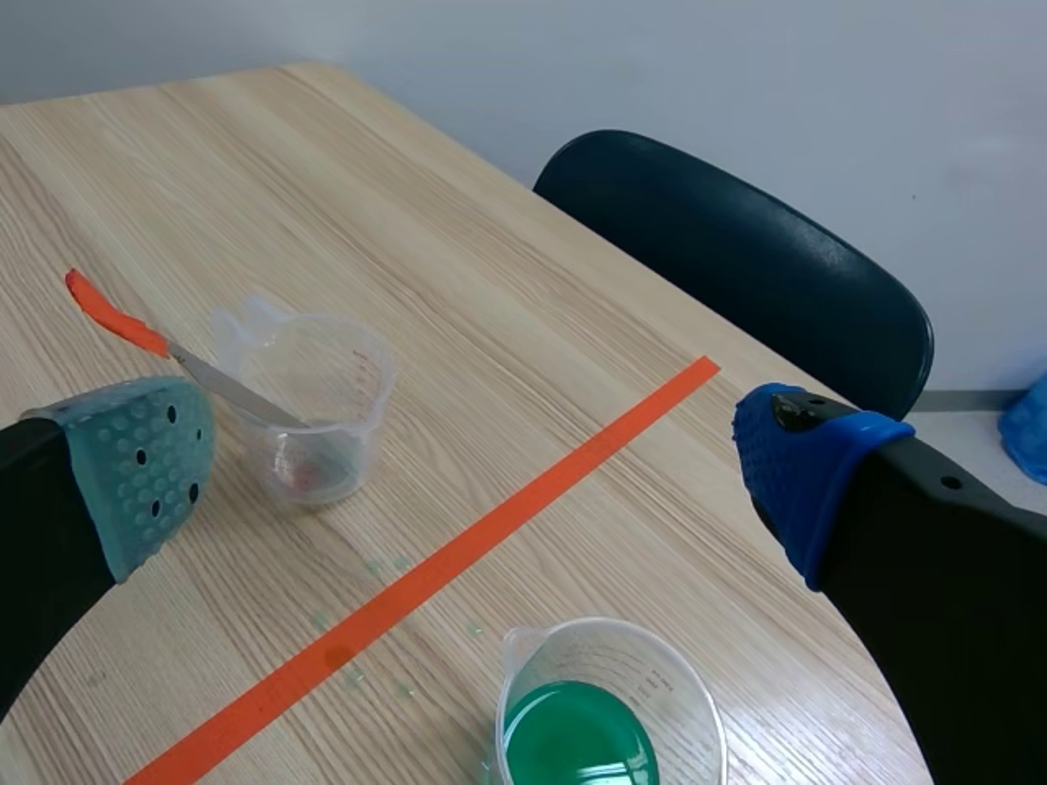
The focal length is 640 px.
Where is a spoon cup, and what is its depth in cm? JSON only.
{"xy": [319, 401], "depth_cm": 44.5}
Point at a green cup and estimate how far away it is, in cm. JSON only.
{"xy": [609, 726], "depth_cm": 30.6}
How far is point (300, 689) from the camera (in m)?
0.317
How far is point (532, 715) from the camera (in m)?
0.306
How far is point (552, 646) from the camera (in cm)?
28.1
